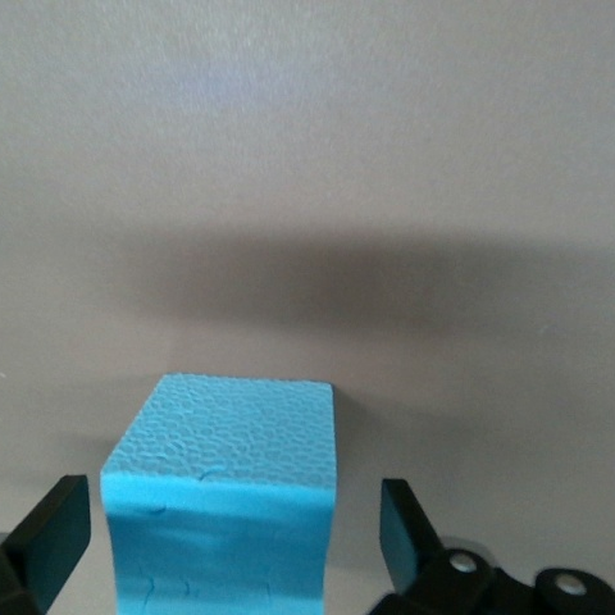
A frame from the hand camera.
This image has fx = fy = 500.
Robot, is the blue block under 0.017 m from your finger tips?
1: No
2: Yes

1

